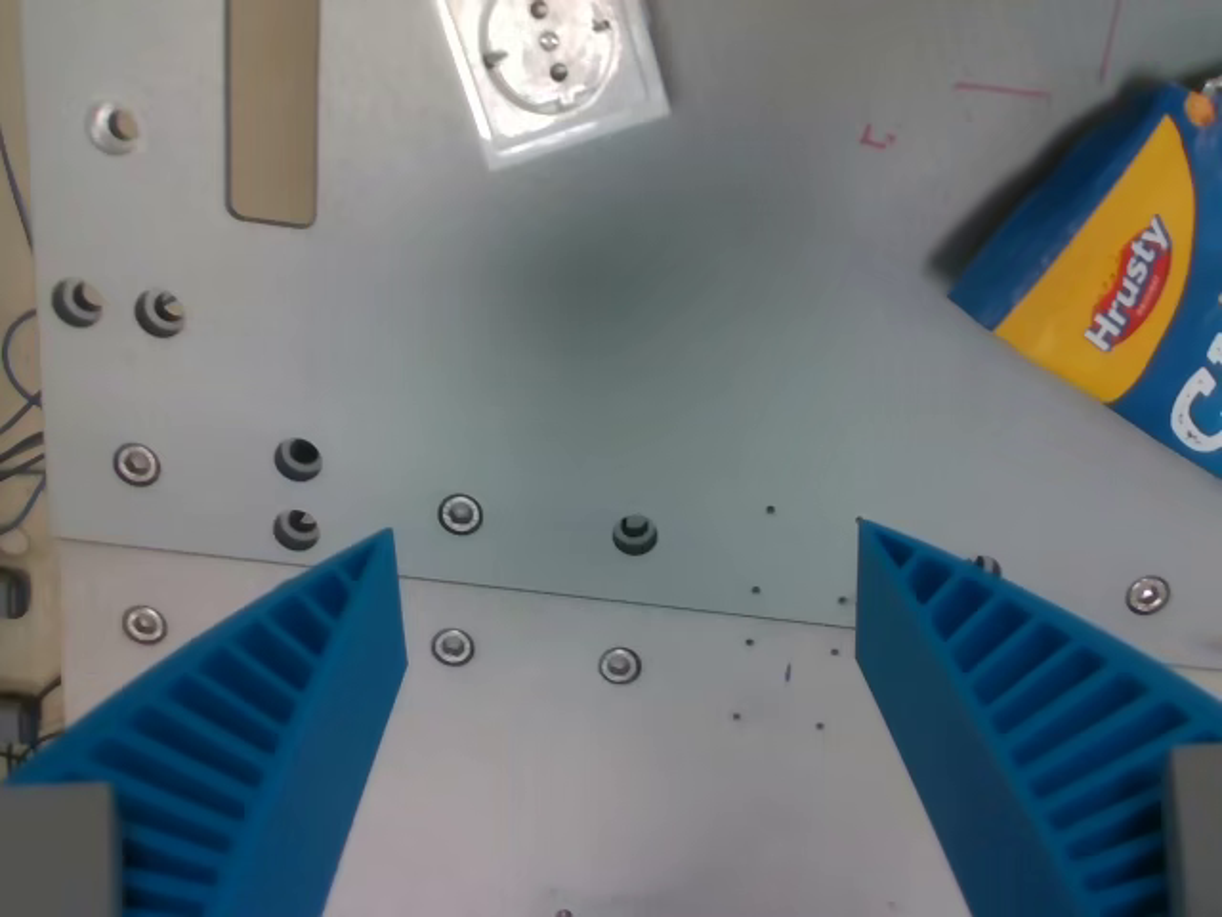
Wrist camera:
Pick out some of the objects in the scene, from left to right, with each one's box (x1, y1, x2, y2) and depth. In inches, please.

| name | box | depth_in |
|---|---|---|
| white power socket | [437, 0, 668, 168] | 14.4 |
| blue snack bag | [951, 84, 1222, 476] | 15.5 |

